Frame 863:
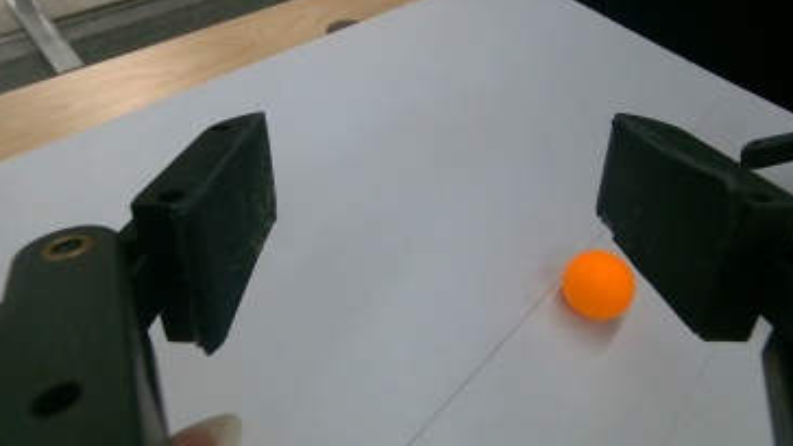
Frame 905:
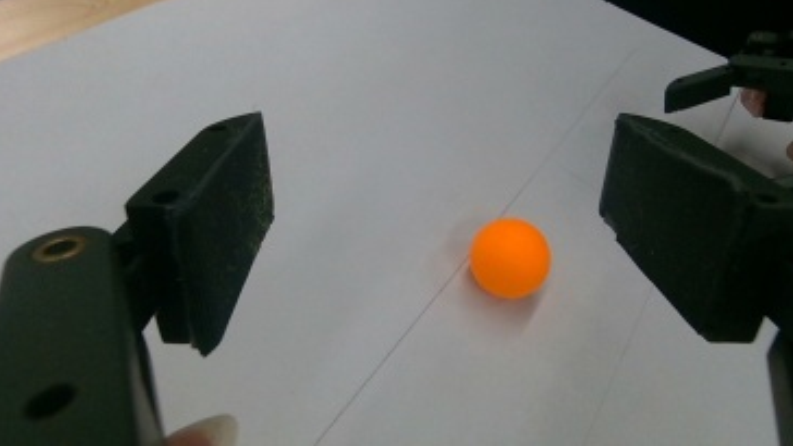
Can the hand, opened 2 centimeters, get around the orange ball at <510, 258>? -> no
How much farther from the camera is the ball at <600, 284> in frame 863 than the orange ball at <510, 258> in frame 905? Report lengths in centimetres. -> 4.0 centimeters
